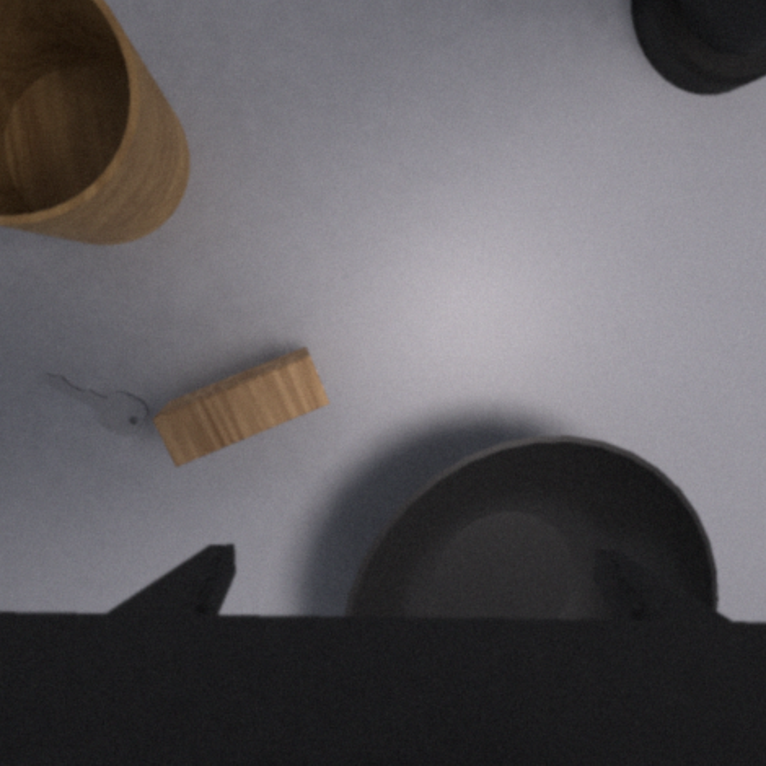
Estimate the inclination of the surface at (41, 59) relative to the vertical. roughly 0 degrees
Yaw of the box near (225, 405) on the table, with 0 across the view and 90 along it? roughly 21 degrees
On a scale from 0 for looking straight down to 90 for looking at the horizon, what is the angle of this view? roughly 13 degrees
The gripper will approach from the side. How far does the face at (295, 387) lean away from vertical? roughly 90 degrees
